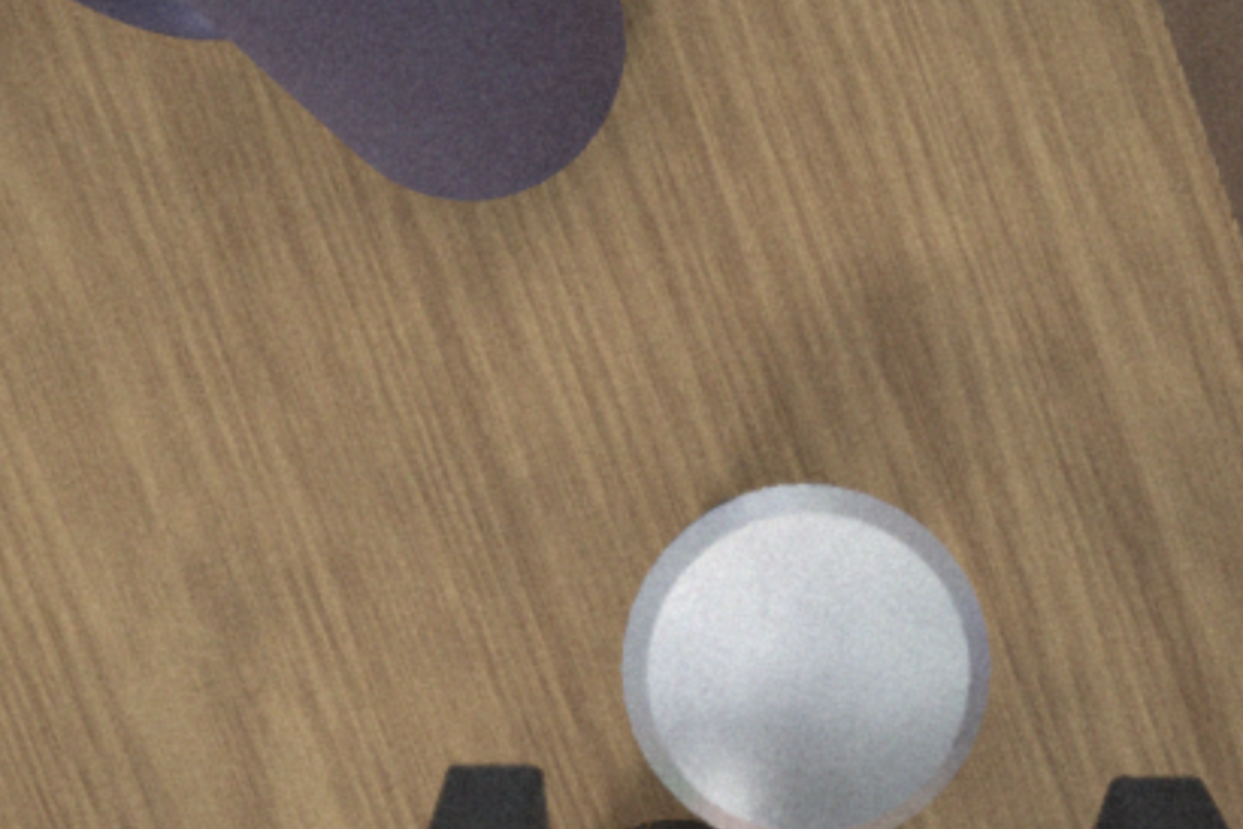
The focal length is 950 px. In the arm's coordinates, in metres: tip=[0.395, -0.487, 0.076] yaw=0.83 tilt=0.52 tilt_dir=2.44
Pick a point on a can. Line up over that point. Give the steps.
Can: at (805, 667)
Where the gripper would land: (808, 752)
Gap right in the picture ≈ -0.002 m
Gap up in the picture ≈ 0.012 m
Picture right, in the arm's axes = (cos(yaw), sin(yaw)) = (cos(0.83), sin(0.83)) = (0.675, 0.738)
Picture up, in the arm's axes = (-sin(yaw), cos(yaw)) = (-0.738, 0.675)
Move = gap right · picture right + gap up · picture up = -0.002 · (0.675, 0.738) + 0.012 · (-0.738, 0.675) = (-0.010, 0.007) m
Target = tip + move = (0.395, -0.487) + (-0.010, 0.007) = (0.385, -0.480) m
Distance to move = √((-0.010)² + 0.007²) = 0.012 m
Lined up already (within 0.02 m)? 0.012 < 0.02, so yes
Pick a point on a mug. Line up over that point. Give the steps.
Mug: at (379, 40)
Where the gripper would land: (808, 752)
Gap right in the picture ≈ -0.078 m
Gap up in the picture ≈ 0.116 m
Picture right, in the arm's axes = (cos(yaw), sin(yaw)) = (cos(0.83), sin(0.83)) = (0.675, 0.738)
Picture up, in the arm's axes = (-sin(yaw), cos(yaw)) = (-0.738, 0.675)
Move = gap right · picture right + gap up · picture up = -0.078 · (0.675, 0.738) + 0.116 · (-0.738, 0.675) = (-0.138, 0.021) m
Target = tip + move = (0.395, -0.487) + (-0.138, 0.021) = (0.257, -0.466) m
Distance to move = √((-0.138)² + 0.021²) = 0.140 m
Lined up already (within 0.02 m)? 0.140 ≥ 0.02, so no
